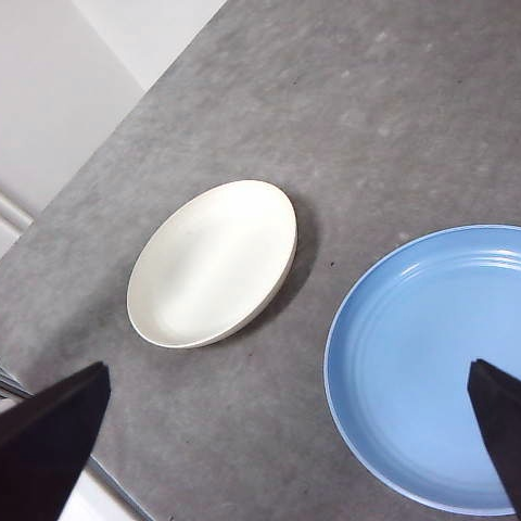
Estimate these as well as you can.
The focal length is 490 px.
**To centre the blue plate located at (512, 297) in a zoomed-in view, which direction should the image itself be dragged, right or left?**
Left.

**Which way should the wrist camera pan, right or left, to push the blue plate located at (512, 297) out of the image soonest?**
Left.

